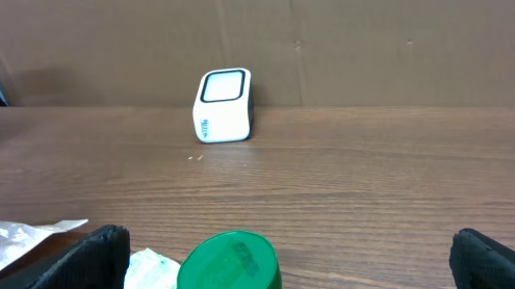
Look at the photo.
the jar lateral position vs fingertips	Left by 4 cm.
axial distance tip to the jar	8 cm.
